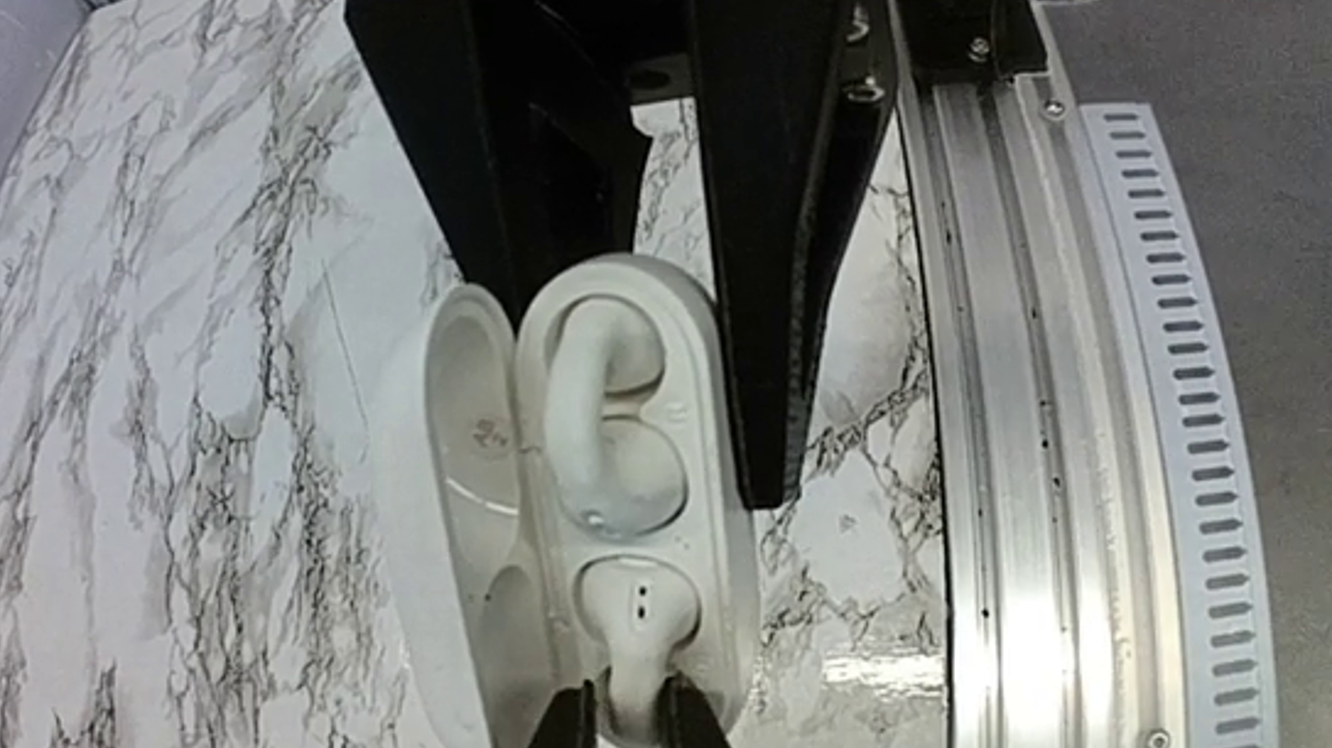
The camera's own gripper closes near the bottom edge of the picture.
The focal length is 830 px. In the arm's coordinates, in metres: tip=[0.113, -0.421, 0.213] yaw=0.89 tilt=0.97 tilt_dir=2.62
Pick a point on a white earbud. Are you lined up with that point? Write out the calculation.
White earbud: at (619, 472)
Going straight down, the gripper lands at: (628, 725)
Offset right in the image ≈ 0.004 m
Offset up in the image ≈ 0.029 m
Image right, in the arm's axes = (cos(yaw), sin(yaw)) = (cos(0.89), sin(0.89)) = (0.629, 0.777)
Image up, in the arm's axes = (-sin(yaw), cos(yaw)) = (-0.777, 0.629)
Move = offset right × image right + offset up × image up = 0.004 × (0.629, 0.777) + 0.029 × (-0.777, 0.629) = (-0.020, 0.021) m
Goal = tip + move = (0.113, -0.421) + (-0.020, 0.021) = (0.093, -0.400) m
Distance to move = √((-0.020)² + 0.021²) = 0.029 m
Lined up (within 0.02 m)? 0.029 ≥ 0.02, so no
